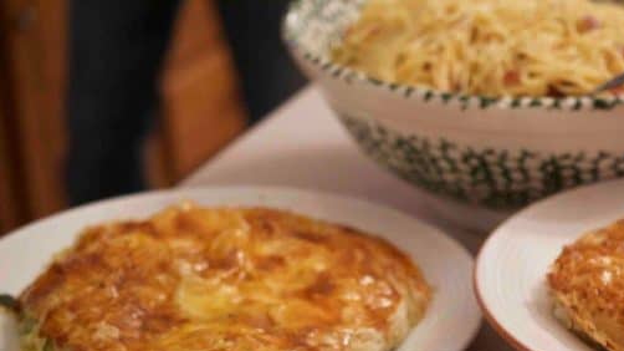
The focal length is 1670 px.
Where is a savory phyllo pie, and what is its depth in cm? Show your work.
Location: (210, 305)
Edge pixels: (24, 331), (423, 279)
Span in the image = √((423 − 24)² + (331 − 279)²) = 402 px
Physical span ≈ 23.0 cm
Distance = focal length × physical span / span in the image = 1670 × 23.0 / 402 = 95.5 cm
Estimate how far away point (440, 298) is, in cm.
99.0
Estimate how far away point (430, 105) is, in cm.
101.0
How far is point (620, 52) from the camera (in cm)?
108.7
